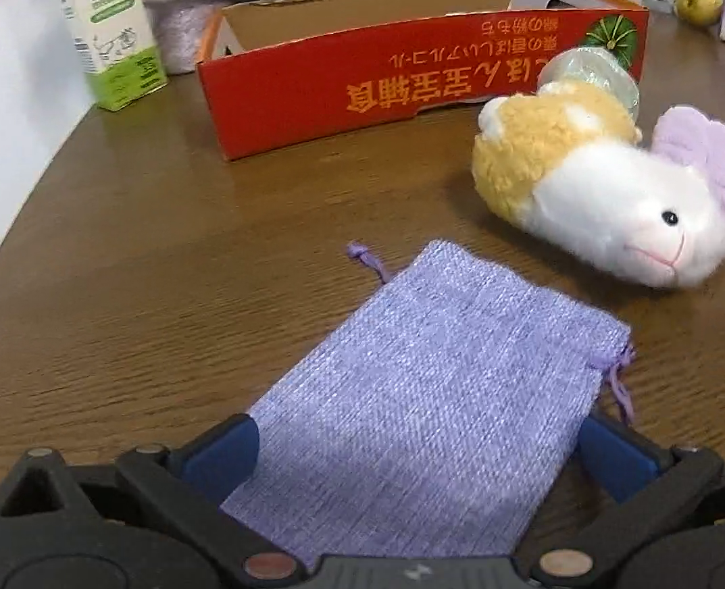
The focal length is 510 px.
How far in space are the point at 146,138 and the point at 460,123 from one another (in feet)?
0.856

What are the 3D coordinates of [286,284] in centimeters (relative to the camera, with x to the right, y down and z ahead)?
(-3.4, -0.5, 22.5)

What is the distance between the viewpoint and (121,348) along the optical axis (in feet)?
0.696

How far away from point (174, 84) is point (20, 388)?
0.400 m

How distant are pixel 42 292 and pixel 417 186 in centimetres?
22.7

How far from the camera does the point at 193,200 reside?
294mm

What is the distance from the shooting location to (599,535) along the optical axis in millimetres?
64

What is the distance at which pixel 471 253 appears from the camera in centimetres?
22.0

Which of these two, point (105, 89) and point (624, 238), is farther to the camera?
point (105, 89)

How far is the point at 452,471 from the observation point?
0.143 metres

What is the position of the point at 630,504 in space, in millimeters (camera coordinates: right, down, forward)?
(44, 36, 71)

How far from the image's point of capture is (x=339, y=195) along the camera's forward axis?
0.269 metres

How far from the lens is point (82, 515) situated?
0.226 feet

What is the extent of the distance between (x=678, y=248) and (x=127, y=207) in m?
0.310

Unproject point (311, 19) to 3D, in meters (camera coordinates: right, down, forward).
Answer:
(-0.059, -0.279, 0.460)

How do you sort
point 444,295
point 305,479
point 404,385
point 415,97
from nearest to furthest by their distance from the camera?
point 305,479
point 404,385
point 444,295
point 415,97

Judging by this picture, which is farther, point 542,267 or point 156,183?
point 156,183

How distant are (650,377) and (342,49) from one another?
9.67 inches

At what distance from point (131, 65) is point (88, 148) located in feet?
0.390

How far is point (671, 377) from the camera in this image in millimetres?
156

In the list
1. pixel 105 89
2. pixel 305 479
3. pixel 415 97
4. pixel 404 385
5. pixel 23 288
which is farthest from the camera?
pixel 105 89

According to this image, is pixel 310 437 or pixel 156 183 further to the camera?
pixel 156 183

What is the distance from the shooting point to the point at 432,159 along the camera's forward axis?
11.20 inches
